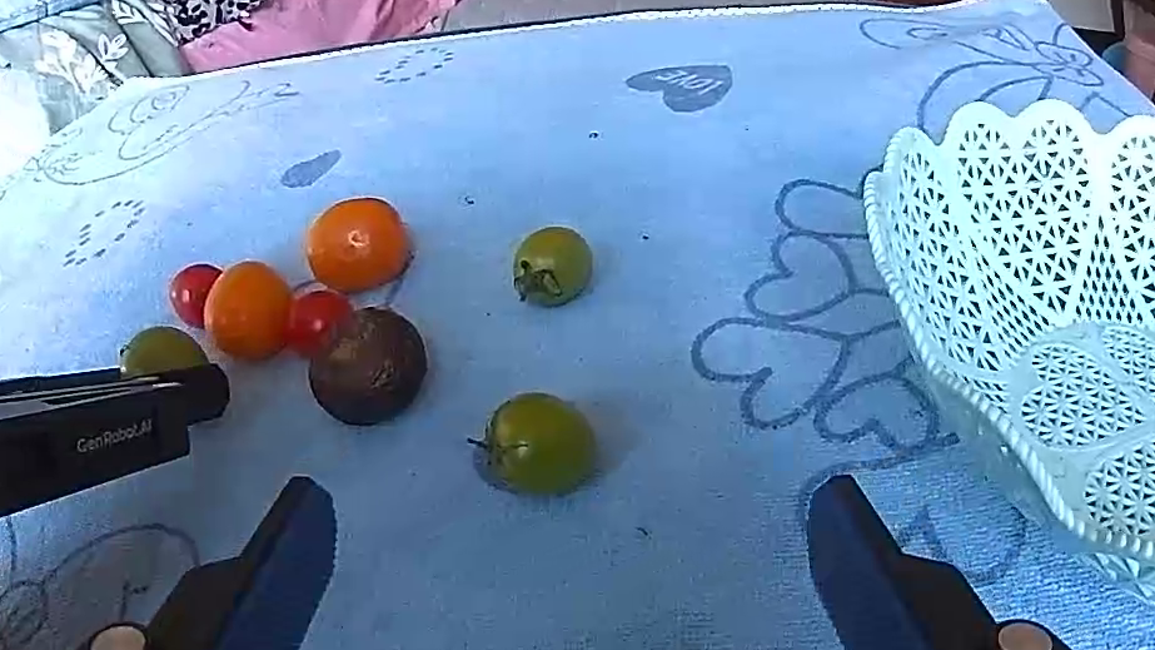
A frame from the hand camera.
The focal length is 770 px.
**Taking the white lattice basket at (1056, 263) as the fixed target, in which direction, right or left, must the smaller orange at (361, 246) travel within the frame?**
Right

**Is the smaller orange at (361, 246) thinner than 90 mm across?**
Yes

